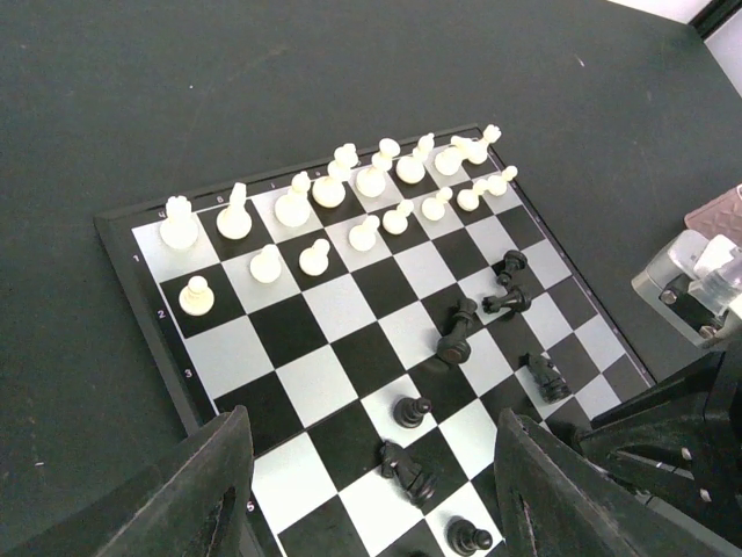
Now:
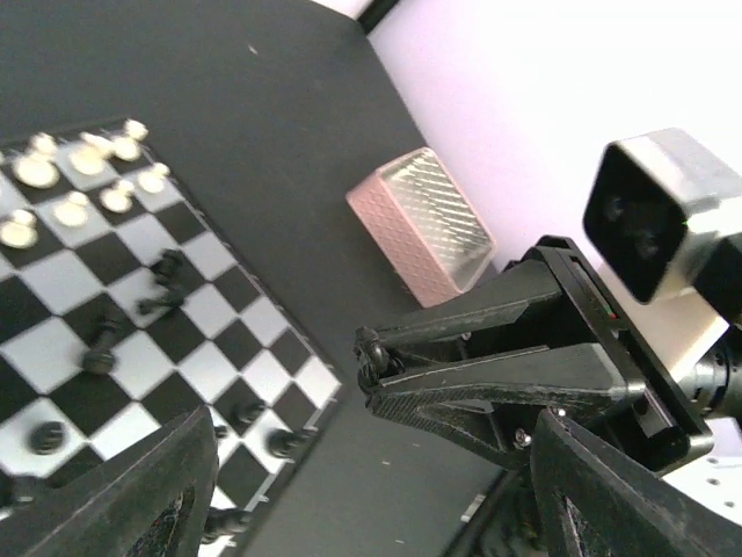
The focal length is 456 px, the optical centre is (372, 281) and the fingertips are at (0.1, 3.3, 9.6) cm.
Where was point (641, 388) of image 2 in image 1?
out of view
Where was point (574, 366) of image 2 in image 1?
out of view
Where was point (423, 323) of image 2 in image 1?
out of view
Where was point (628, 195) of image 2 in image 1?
out of view
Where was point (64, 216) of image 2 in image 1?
[427, 210]
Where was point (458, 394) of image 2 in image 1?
out of view
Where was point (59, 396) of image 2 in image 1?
[418, 376]
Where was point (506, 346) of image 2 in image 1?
out of view
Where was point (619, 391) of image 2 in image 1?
out of view
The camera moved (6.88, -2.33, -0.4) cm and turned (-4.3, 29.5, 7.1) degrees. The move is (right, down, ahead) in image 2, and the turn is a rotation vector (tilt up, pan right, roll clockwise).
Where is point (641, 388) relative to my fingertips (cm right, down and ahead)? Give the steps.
In image 1: out of view, so can't triangulate
Estimated depth ≈ 14.8 cm
Right of the camera ≈ 8.9 cm
Down from the camera ≈ 3.5 cm
Offset = (right, down, depth) - fingertips = (8.9, 3.5, 14.8) - (0.1, 3.3, 9.6) = (8.8, 0.2, 5.2) cm
Is that point where the fingertips would close? no
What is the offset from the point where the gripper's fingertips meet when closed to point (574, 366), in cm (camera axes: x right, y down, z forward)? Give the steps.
In image 1: out of view, so can't triangulate
Estimated depth ≈ 14.9 cm
Right of the camera = (x - centre x) × depth / focal length = (574 - 372) × 14.9 / 456 = 6.6 cm
Down from the camera = (y - centre y) × depth / focal length = (366 - 281) × 14.9 / 456 = 2.8 cm
Offset = (right, down, depth) - fingertips = (6.6, 2.8, 14.9) - (0.1, 3.3, 9.6) = (6.5, -0.5, 5.3) cm
Is that point where the fingertips would close? no
